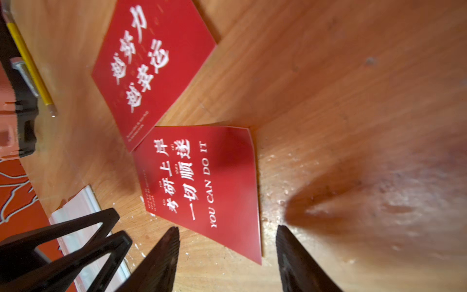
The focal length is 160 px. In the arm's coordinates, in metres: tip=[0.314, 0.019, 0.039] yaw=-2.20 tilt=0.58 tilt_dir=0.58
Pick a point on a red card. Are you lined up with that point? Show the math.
Red card: at (197, 165)
Where the gripper would land: (246, 212)
Error right in the picture ≈ -0.043 m
Error up in the picture ≈ 0.024 m
Picture right, in the arm's axes = (cos(yaw), sin(yaw)) = (cos(-2.20), sin(-2.20)) = (-0.589, -0.808)
Picture up, in the arm's axes = (-sin(yaw), cos(yaw)) = (0.808, -0.589)
Move = error right * picture right + error up * picture up = -0.043 * (-0.589, -0.808) + 0.024 * (0.808, -0.589) = (0.045, 0.021) m
Goal = tip + move = (0.314, 0.019) + (0.045, 0.021) = (0.359, 0.040) m
Distance to move = sqrt(0.045^2 + 0.021^2) = 0.050 m
Lined up (within 0.02 m)? 0.050 >= 0.02, so no
